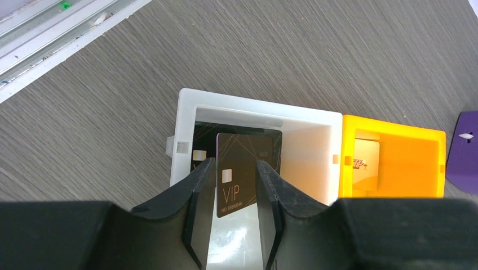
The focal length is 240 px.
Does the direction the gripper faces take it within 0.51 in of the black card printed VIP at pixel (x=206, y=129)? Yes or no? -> no
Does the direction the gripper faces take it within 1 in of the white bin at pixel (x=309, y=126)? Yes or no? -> no
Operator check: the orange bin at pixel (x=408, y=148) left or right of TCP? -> right
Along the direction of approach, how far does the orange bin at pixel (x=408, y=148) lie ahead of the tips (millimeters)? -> 60 mm
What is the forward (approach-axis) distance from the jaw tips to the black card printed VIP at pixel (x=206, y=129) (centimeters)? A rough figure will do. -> 4 cm
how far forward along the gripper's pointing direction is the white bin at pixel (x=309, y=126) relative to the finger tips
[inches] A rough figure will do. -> 2 in
